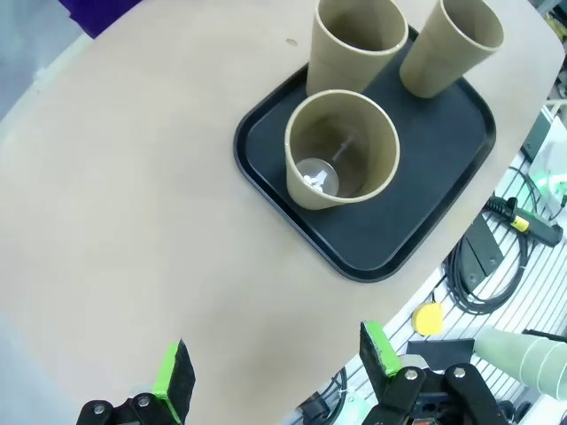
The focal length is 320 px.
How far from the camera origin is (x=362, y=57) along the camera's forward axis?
0.230m

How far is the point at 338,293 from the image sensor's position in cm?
37.1

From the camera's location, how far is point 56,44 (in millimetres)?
1238

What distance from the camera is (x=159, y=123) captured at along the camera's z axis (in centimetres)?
36.5

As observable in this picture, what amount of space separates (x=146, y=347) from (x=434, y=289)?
0.476m

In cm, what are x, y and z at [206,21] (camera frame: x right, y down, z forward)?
(-9.7, -27.1, 37.6)

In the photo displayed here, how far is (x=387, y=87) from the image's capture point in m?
0.387

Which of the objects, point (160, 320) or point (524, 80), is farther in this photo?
point (524, 80)

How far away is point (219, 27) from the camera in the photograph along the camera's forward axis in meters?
0.376

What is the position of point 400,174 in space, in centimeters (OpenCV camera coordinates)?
(15.5, -5.6, 38.2)

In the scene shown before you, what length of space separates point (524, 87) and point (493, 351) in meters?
0.481

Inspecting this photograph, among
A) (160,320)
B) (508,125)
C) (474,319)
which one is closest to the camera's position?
(160,320)

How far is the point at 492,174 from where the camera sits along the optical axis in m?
0.399

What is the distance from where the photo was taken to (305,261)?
1.215 ft

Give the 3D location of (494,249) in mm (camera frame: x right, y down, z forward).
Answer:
(419, 58, 521)

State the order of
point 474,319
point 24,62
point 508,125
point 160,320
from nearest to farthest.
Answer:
point 160,320 < point 508,125 < point 474,319 < point 24,62

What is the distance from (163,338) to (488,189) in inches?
19.12

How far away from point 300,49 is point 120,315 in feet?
1.349

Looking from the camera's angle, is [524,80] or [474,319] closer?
[524,80]

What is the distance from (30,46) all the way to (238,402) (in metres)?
1.996

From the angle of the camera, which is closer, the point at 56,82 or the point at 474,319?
the point at 56,82

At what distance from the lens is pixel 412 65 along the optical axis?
347mm

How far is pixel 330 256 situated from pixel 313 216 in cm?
5.0
